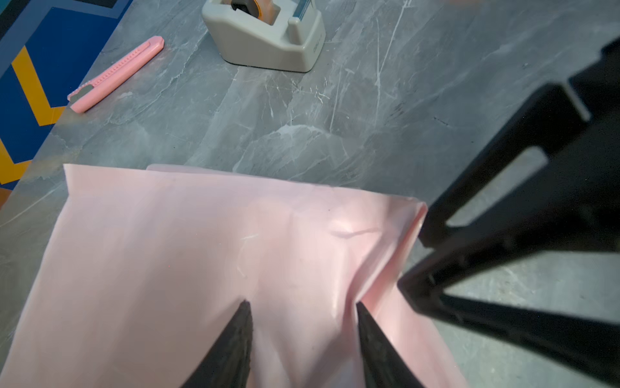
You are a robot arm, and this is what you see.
From the wrist camera's view, which side of the pink cutter faces toward the gripper: right or left?
Answer:
right
In a right-to-left scan of the image, is the pink cutter met after or before the midpoint?
Answer:
after
